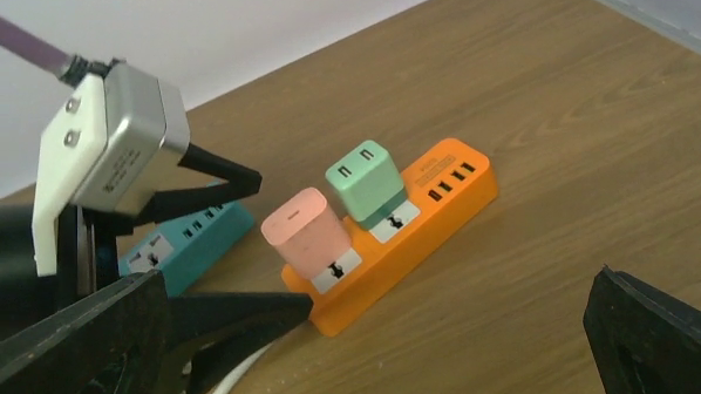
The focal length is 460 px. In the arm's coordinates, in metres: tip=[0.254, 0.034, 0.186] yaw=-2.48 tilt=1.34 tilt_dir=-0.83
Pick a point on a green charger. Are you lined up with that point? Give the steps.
Green charger: pixel (366, 179)
Spot straight below the gripper: below the image
Offset right in the image ≈ -0.044 m
Offset up in the image ≈ 0.151 m
Image right, in the arm's axes = (cos(yaw), sin(yaw)) = (cos(-2.48), sin(-2.48)) = (-0.789, -0.614)
Image up, in the arm's axes = (-sin(yaw), cos(yaw)) = (0.614, -0.789)
Move = offset right × image right + offset up × image up = -0.044 × (-0.789, -0.614) + 0.151 × (0.614, -0.789) = (0.127, -0.092) m
Goal = tip + move = (0.254, 0.034) + (0.127, -0.092) = (0.381, -0.058) m
Length of the move = √(0.127² + (-0.092)²) = 0.157 m
Lined up (within 0.02 m)? 0.157 ≥ 0.02, so no
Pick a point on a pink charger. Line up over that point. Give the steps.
Pink charger: pixel (303, 229)
Spot straight below the gripper: below the image
Offset right in the image ≈ -0.083 m
Offset up in the image ≈ 0.123 m
Image right, in the arm's axes = (cos(yaw), sin(yaw)) = (cos(-2.48), sin(-2.48)) = (-0.789, -0.614)
Image up, in the arm's axes = (-sin(yaw), cos(yaw)) = (0.614, -0.789)
Move = offset right × image right + offset up × image up = -0.083 × (-0.789, -0.614) + 0.123 × (0.614, -0.789) = (0.141, -0.046) m
Goal = tip + move = (0.254, 0.034) + (0.141, -0.046) = (0.395, -0.012) m
Length of the move = √(0.141² + (-0.046)²) = 0.148 m
Already lined up (within 0.02 m)? 0.148 ≥ 0.02, so no
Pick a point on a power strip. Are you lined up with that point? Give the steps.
Power strip: pixel (451, 183)
Spot straight below the gripper: below the image
Offset right in the image ≈ 0.003 m
Offset up in the image ≈ 0.168 m
Image right, in the arm's axes = (cos(yaw), sin(yaw)) = (cos(-2.48), sin(-2.48)) = (-0.789, -0.614)
Image up, in the arm's axes = (-sin(yaw), cos(yaw)) = (0.614, -0.789)
Move = offset right × image right + offset up × image up = 0.003 × (-0.789, -0.614) + 0.168 × (0.614, -0.789) = (0.101, -0.134) m
Goal = tip + move = (0.254, 0.034) + (0.101, -0.134) = (0.355, -0.100) m
Length of the move = √(0.101² + (-0.134)²) = 0.168 m
Lined up (within 0.02 m)? 0.168 ≥ 0.02, so no
